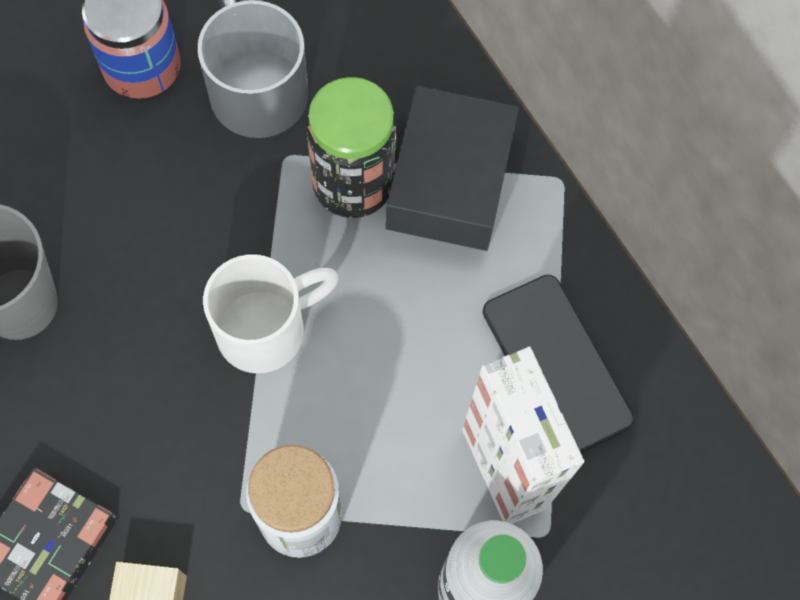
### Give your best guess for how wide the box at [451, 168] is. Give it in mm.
Somewhere near 88 millimetres.

